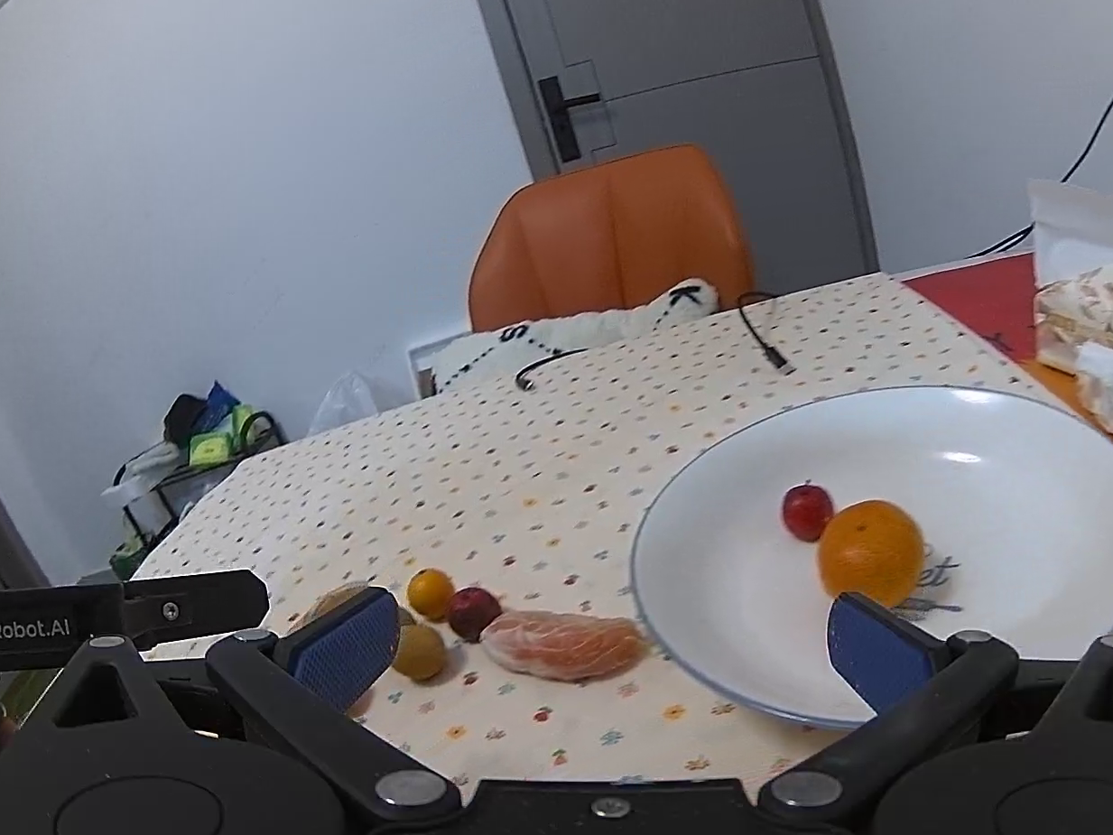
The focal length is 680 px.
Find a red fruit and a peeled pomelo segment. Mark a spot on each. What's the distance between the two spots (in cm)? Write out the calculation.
Red fruit: pixel (809, 507), depth ≈ 28.1 cm
Peeled pomelo segment: pixel (548, 646), depth ≈ 25.7 cm
Offset in the image plane ≈ 12.2 cm
Depth offset = 28.1 - 25.7 = 2.4 cm
Total distance = √(offset in the image plane² + depth offset²) = √(12.2² + 2.4²) = 12.4 cm
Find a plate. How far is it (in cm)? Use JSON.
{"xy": [1030, 507], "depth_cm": 24.2}
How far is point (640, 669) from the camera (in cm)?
25.6
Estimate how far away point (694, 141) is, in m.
1.67
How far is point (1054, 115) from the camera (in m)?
0.80
